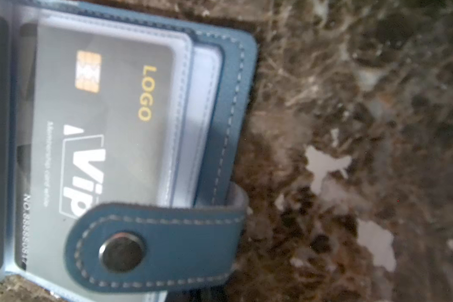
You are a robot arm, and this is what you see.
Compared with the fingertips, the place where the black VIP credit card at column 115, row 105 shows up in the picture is higher.
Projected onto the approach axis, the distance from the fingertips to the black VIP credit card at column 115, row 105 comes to 0.8 in.
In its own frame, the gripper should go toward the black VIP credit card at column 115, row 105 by 0.9 in to the left and 2.0 in up.
